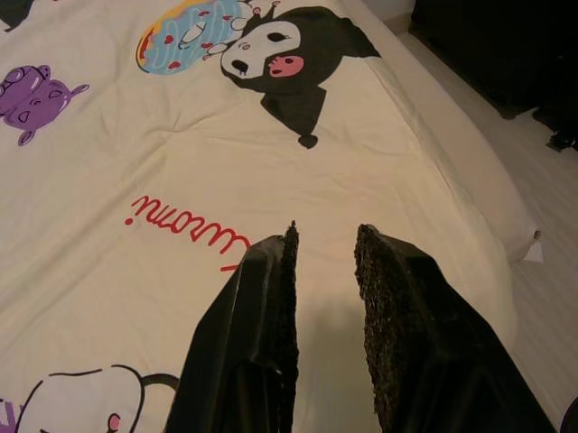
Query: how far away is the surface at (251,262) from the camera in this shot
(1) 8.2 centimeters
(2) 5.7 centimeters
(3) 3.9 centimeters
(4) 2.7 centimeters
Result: 1
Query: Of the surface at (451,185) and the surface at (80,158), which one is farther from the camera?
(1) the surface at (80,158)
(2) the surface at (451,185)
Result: 1
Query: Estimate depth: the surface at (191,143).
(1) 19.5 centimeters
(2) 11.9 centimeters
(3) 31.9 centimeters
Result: 3
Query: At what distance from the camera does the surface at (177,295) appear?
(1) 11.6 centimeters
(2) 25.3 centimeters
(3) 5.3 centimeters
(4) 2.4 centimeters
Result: 2
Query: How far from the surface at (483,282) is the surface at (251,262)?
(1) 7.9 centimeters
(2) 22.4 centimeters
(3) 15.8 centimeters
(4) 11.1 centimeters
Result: 2
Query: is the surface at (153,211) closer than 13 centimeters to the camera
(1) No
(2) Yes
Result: 1
